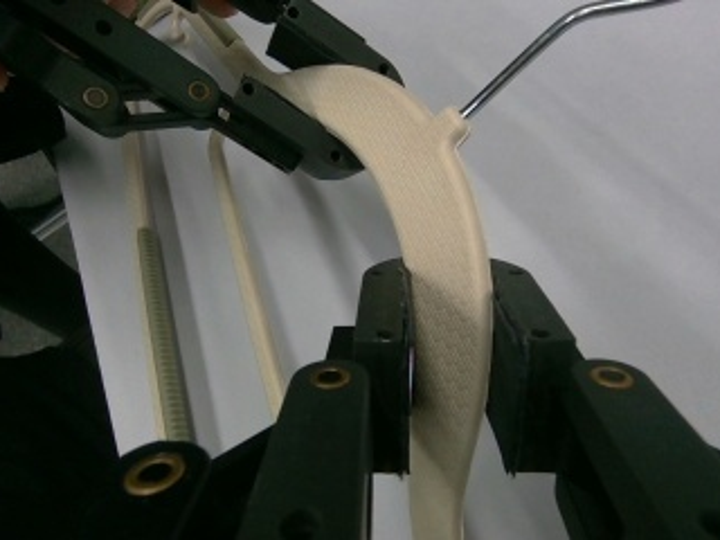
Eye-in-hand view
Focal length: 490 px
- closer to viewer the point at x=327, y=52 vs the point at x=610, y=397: point at x=610, y=397
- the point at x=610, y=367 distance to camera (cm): 6
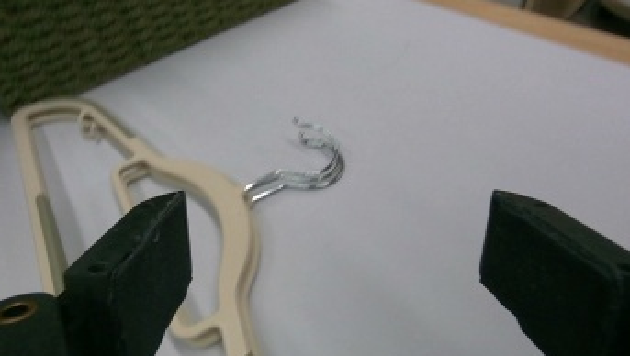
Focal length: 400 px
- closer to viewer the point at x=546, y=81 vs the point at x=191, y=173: point at x=191, y=173
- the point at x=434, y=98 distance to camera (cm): 35
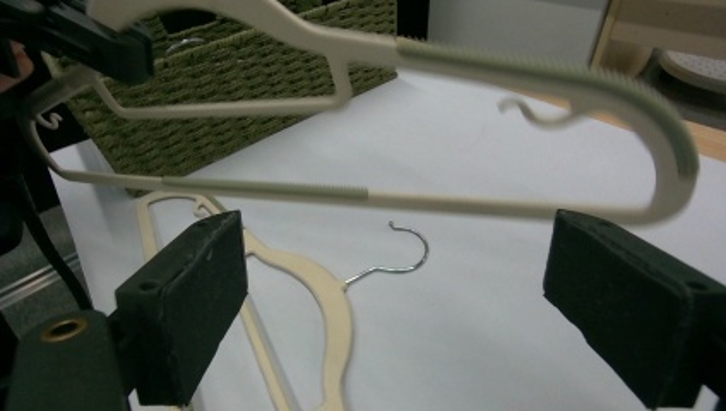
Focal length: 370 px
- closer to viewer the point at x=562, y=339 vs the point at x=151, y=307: point at x=151, y=307
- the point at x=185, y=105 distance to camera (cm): 37
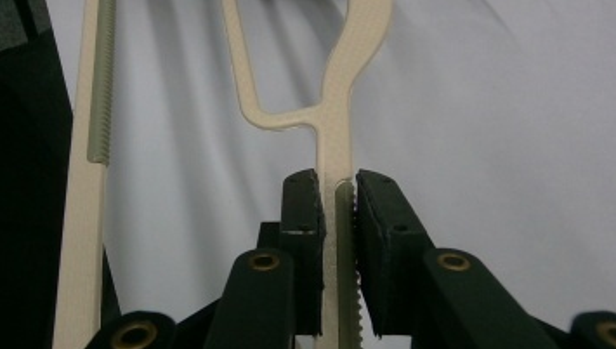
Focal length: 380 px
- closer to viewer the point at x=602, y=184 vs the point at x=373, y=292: point at x=373, y=292
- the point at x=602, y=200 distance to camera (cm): 17
